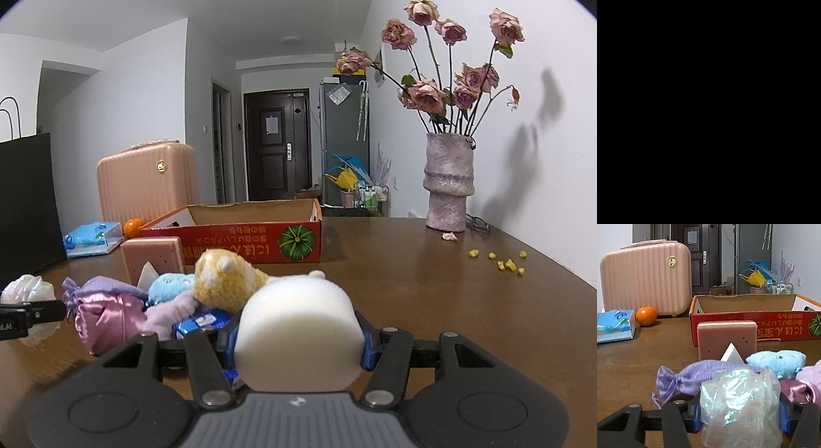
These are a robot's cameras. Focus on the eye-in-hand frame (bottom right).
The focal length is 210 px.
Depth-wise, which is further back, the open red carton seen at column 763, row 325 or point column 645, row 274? point column 645, row 274
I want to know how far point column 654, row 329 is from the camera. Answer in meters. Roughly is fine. 0.56m
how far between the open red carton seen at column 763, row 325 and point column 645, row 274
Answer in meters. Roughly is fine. 0.40m
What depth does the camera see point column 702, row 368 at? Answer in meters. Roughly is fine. 0.26m
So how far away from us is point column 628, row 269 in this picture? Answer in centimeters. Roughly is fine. 60cm
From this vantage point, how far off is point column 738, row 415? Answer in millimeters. 109mm
